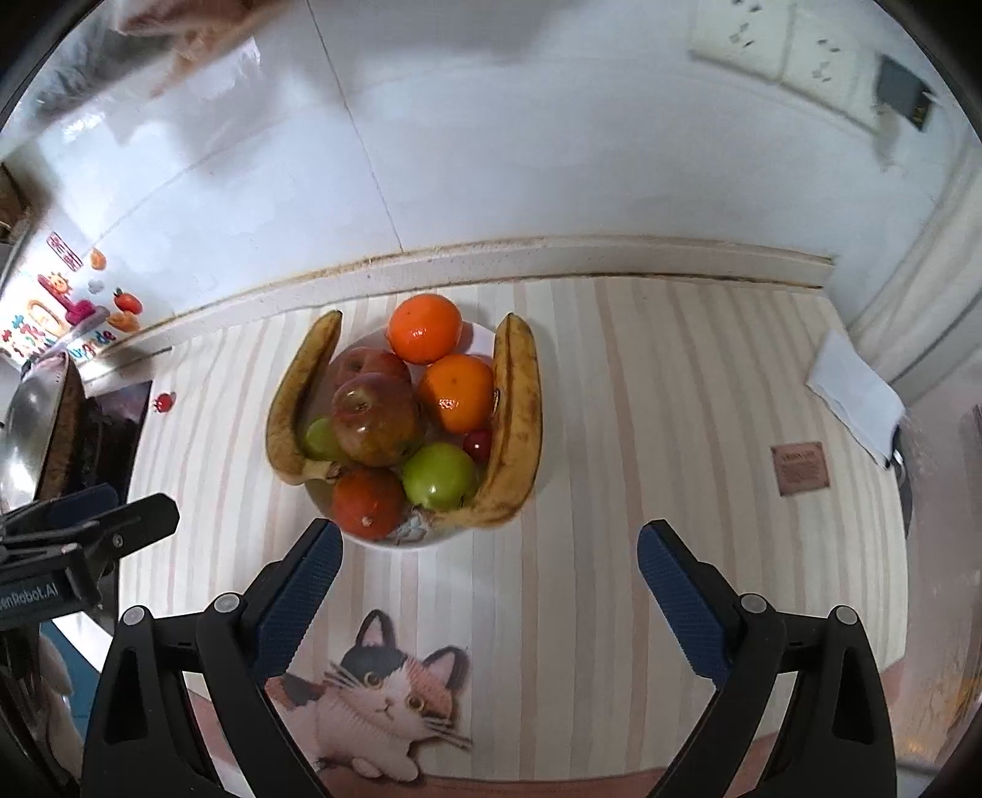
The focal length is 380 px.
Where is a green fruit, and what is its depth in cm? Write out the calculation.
Position in the image: (437, 475)
Endpoints: (413, 503), (464, 453)
Span in the image = sqrt((464 - 413)^2 + (503 - 453)^2) = 71 px
Physical span: about 5.0 cm
Distance from the camera = focal length * physical span / span in the image = 380 * 5.0 / 71 = 26.8 cm
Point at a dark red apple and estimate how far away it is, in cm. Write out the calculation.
Position in the image: (376, 419)
Endpoints: (362, 373), (391, 465)
Span in the image = sqrt((391 - 362)^2 + (465 - 373)^2) = 96 px
Physical span: about 6.3 cm
Distance from the camera = focal length * physical span / span in the image = 380 * 6.3 / 96 = 24.9 cm
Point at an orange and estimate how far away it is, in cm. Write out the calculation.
Position in the image: (458, 383)
Endpoints: (434, 415), (490, 369)
Span in the image = sqrt((490 - 434)^2 + (415 - 369)^2) = 72 px
Physical span: about 5.5 cm
Distance from the camera = focal length * physical span / span in the image = 380 * 5.5 / 72 = 29.0 cm
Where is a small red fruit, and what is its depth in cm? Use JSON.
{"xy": [475, 444], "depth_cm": 28.3}
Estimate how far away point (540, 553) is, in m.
0.277
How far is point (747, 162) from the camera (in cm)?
23.1
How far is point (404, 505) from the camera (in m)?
0.266
